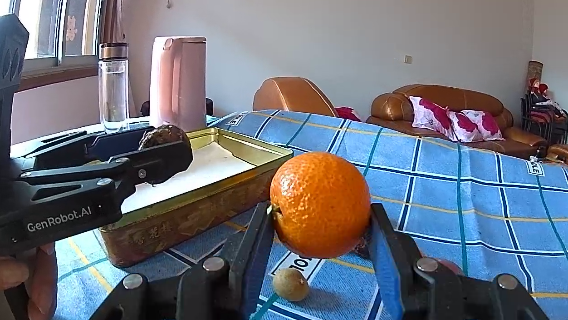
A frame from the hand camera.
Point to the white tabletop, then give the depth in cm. not in frame
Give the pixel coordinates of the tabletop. <519, 235>
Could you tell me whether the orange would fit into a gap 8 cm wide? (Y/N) Y
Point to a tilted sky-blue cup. can't see any tilted sky-blue cup
